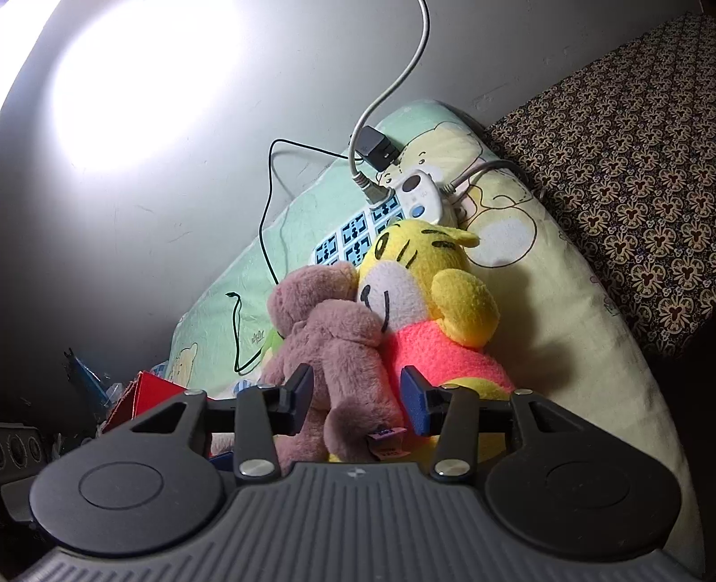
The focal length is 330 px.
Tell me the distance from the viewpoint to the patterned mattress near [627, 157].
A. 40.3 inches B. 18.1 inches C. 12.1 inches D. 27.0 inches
C
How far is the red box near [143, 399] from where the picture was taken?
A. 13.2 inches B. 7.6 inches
A
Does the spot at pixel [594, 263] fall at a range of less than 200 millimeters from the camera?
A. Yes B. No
B
